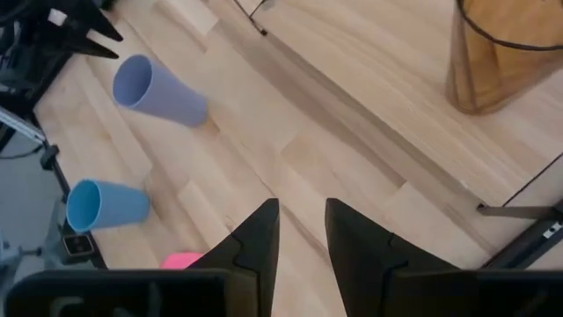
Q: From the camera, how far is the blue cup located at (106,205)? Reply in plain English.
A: Roughly 16.4 inches from the viewpoint.
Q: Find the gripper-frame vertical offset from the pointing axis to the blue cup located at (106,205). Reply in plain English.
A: Move the gripper 6.0 inches down.
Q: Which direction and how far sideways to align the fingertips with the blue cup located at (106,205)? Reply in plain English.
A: Something like 10.4 inches left.
